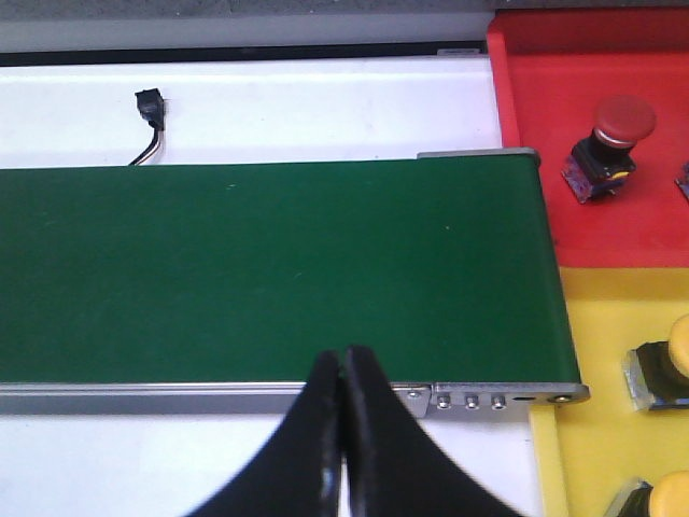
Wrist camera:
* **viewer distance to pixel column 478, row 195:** 33.2 centimeters.
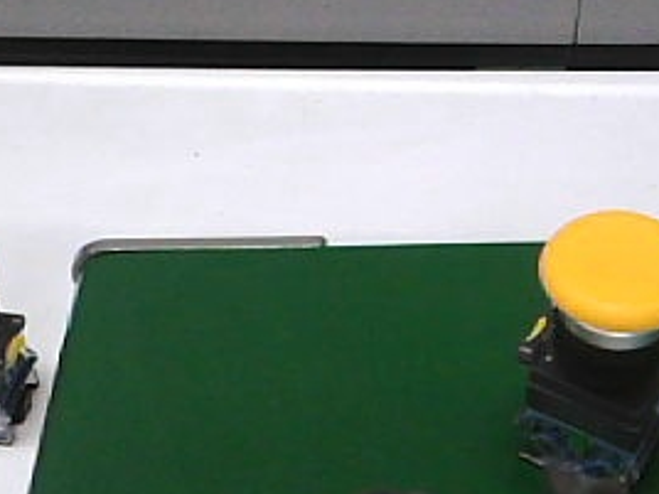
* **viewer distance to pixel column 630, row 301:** 27.6 centimeters.
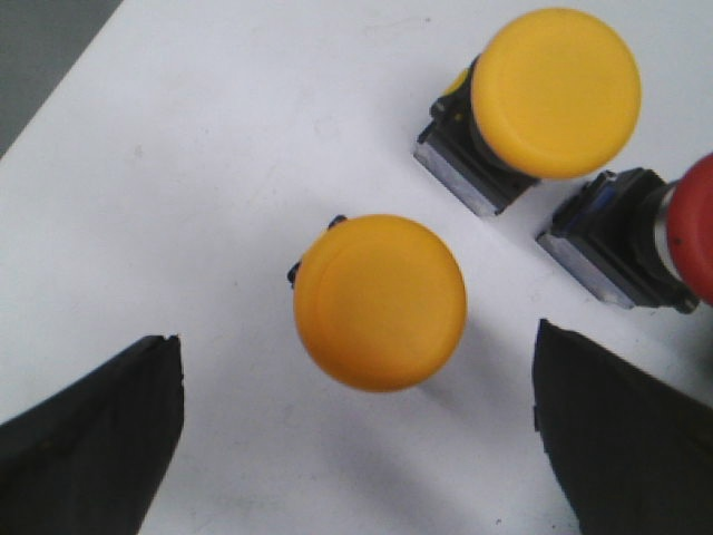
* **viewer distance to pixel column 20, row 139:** 19.0 centimeters.
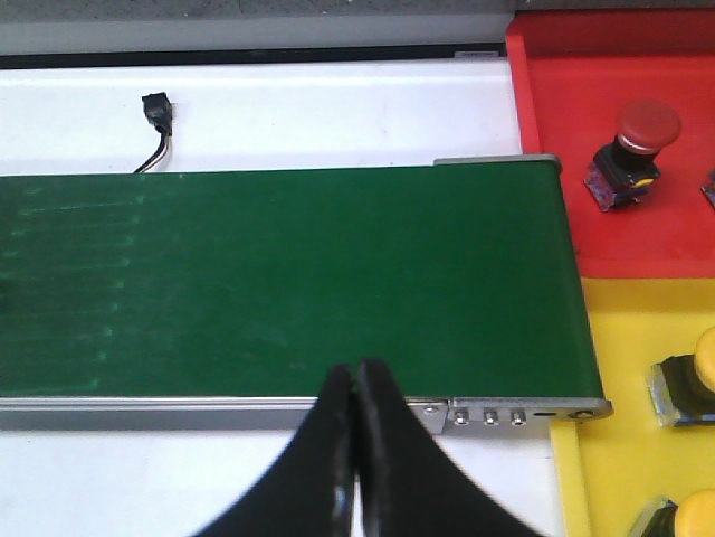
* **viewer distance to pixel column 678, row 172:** 41.1 centimeters.
